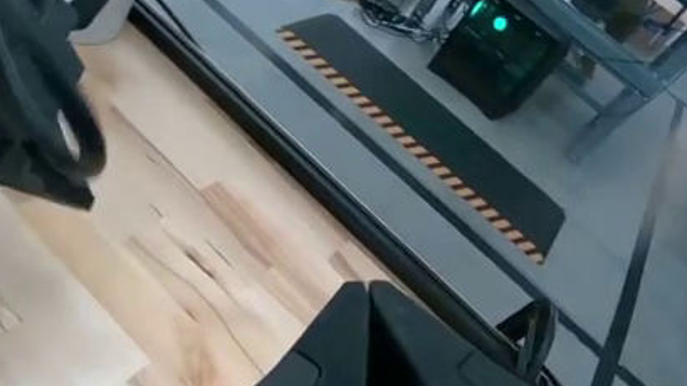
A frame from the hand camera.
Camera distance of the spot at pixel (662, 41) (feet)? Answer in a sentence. The spot at pixel (662, 41) is at a depth of 8.8 ft.
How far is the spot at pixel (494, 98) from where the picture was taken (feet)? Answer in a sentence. In camera coordinates, the spot at pixel (494, 98) has a depth of 9.2 ft.
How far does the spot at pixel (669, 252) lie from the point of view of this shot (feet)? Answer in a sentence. The range from the camera to the spot at pixel (669, 252) is 9.3 ft.
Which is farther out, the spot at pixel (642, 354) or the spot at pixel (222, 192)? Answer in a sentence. Between the spot at pixel (222, 192) and the spot at pixel (642, 354), the one that lies farther from the camera is the spot at pixel (642, 354).
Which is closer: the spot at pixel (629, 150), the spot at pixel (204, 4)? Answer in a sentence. Of the spot at pixel (629, 150) and the spot at pixel (204, 4), the one in front from the camera's view is the spot at pixel (204, 4).
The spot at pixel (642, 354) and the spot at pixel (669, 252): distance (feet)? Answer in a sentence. The distance from the spot at pixel (642, 354) to the spot at pixel (669, 252) is 3.0 ft.
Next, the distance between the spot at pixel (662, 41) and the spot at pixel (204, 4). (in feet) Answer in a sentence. distance from the spot at pixel (662, 41) to the spot at pixel (204, 4) is roughly 7.1 ft
